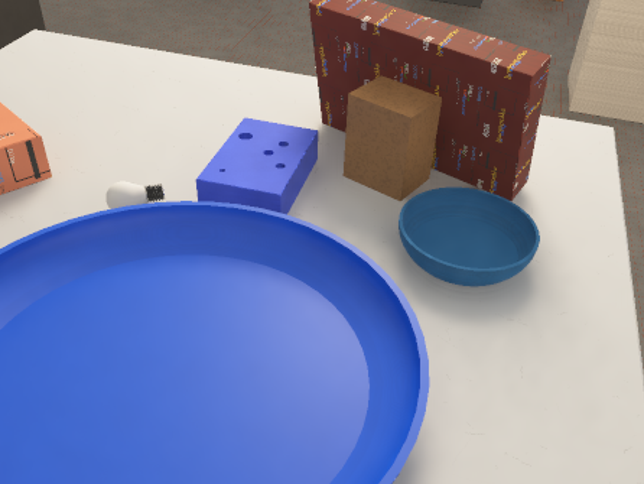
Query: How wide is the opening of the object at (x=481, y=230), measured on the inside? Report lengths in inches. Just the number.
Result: 3.4
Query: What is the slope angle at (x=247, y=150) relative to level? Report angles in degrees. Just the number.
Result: 0
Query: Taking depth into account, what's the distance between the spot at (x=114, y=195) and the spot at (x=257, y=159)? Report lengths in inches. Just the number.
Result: 3.9
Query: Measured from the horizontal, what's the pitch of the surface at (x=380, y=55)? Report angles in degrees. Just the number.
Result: 78
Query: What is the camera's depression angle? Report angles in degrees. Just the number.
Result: 37
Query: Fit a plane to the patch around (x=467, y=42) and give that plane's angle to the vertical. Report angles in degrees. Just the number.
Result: 78
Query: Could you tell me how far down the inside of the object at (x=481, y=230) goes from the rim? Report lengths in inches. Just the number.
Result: 0.7
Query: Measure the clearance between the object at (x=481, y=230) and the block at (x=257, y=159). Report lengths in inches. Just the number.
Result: 3.1
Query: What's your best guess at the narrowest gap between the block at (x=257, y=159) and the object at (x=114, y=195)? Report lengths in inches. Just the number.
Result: 0.9
